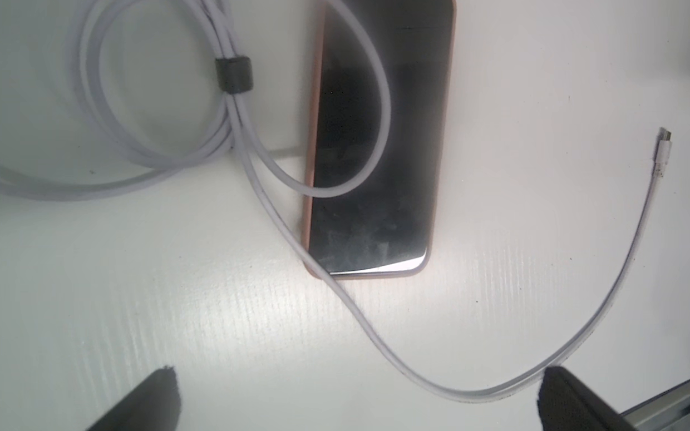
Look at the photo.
[request] Is distance camera to point column 558, row 356 smaller than 40 centimeters?
Options: No | Yes
[reply] Yes
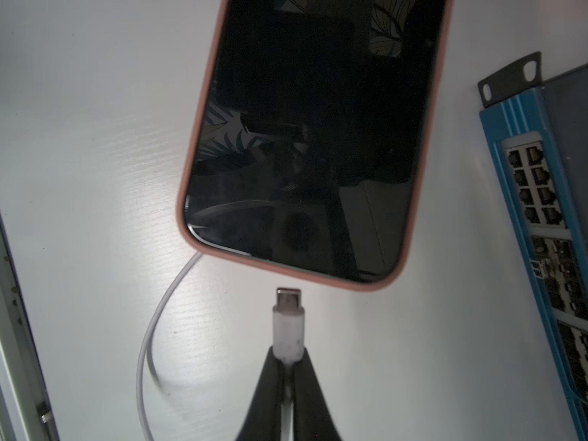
[request] Is distance camera to point column 41, row 69 smaller than 9 centimeters?
Options: No | Yes
[reply] No
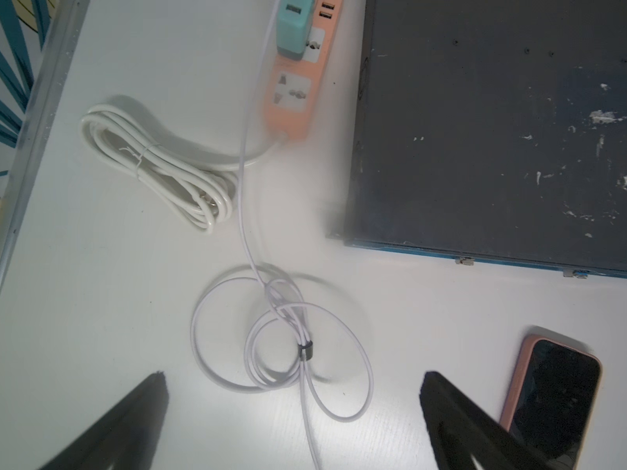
[request] Is distance camera to point column 444, row 239 smaller than 50 centimeters?
Options: No | Yes
[reply] Yes
